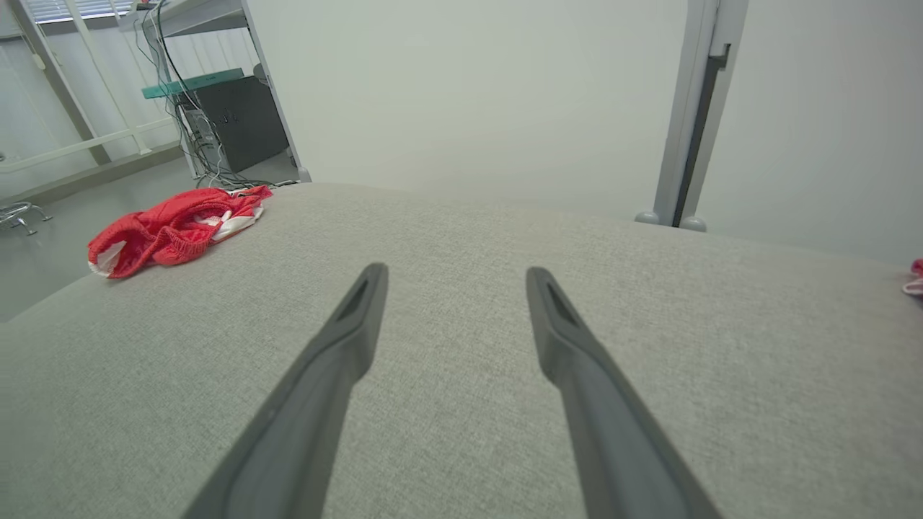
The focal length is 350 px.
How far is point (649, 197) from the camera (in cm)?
58.8
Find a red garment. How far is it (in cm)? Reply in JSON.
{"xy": [164, 235], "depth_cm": 37.7}
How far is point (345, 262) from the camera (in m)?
0.329
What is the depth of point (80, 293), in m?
0.358
